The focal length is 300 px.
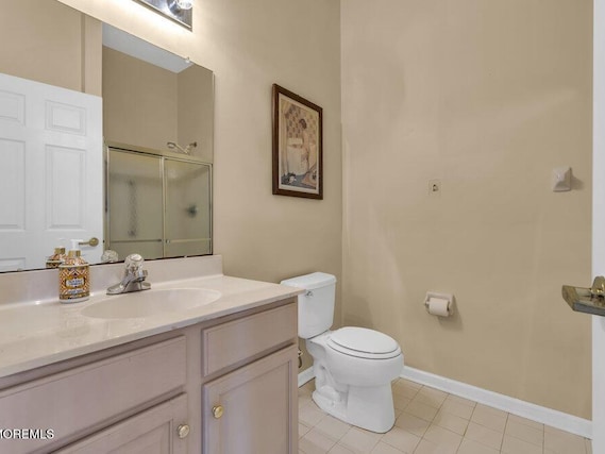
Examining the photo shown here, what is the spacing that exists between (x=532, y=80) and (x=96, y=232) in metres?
2.22

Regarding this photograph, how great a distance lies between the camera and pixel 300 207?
197 cm

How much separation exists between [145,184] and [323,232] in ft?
4.20

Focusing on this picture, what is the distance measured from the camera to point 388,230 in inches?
84.2

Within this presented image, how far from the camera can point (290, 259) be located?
6.18ft

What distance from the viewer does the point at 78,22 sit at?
1009mm

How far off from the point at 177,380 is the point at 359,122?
6.77 ft

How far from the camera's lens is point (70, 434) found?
558 millimetres

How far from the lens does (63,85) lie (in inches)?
38.3

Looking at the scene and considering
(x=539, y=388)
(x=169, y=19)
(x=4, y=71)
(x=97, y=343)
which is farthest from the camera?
(x=539, y=388)

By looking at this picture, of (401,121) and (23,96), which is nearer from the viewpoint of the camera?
(23,96)

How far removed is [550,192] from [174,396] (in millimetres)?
1943

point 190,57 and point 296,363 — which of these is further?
point 190,57

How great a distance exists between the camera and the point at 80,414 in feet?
1.86

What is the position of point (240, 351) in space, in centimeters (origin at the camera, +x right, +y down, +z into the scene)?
(-19, 38, 90)

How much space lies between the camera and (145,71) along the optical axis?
1203 mm

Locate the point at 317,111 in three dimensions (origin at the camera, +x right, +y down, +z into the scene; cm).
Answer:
(10, -80, 209)

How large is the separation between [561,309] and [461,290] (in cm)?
46

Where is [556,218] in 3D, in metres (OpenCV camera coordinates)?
(1.32, -0.04, 1.63)

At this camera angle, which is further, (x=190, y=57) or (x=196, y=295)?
(x=190, y=57)

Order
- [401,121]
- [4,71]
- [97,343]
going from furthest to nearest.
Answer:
[401,121] → [4,71] → [97,343]

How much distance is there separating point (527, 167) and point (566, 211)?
286 millimetres

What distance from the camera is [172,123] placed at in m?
1.29
